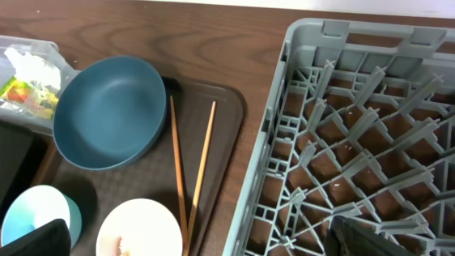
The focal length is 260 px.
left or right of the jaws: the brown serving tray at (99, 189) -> Left.
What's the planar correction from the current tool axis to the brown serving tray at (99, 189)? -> Left 15.5 cm, then down 17.5 cm.
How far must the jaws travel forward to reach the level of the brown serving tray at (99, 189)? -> 28.8 cm.
